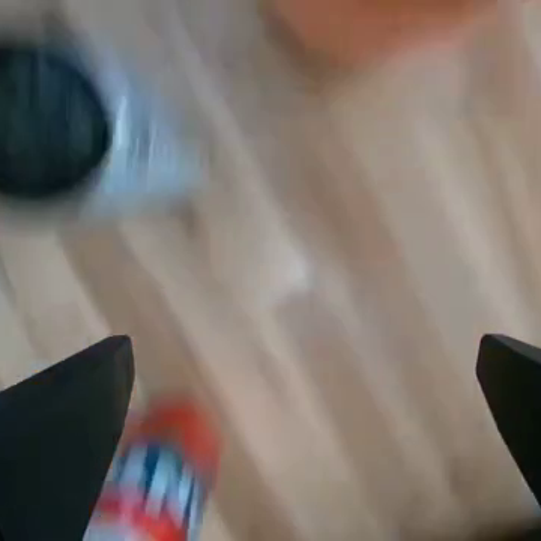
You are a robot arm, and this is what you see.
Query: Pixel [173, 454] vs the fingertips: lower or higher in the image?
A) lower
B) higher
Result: A
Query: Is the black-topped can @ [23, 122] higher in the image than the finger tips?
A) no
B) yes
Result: B
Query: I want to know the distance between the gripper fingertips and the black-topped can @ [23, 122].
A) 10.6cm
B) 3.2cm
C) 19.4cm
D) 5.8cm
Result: A
